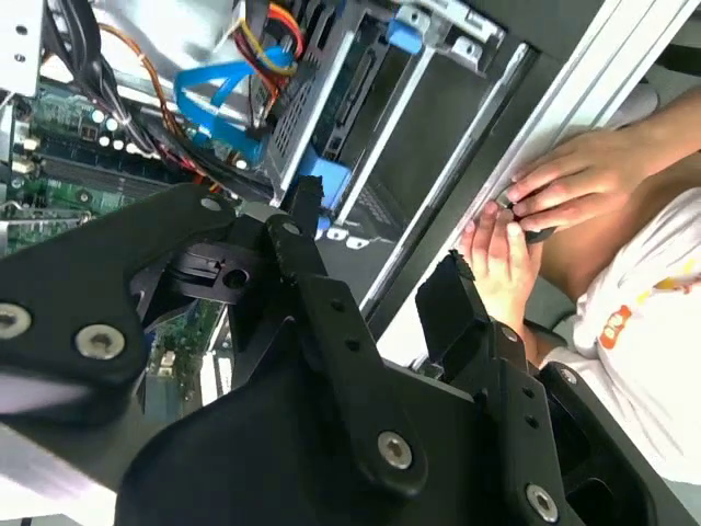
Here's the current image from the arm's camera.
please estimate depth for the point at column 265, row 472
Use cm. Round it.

6 cm

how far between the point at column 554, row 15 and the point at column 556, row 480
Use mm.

209 mm

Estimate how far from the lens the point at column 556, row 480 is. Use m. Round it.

0.07 m

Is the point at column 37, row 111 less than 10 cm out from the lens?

no

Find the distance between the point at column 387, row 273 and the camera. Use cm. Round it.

28 cm

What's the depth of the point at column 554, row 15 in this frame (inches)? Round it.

8 in

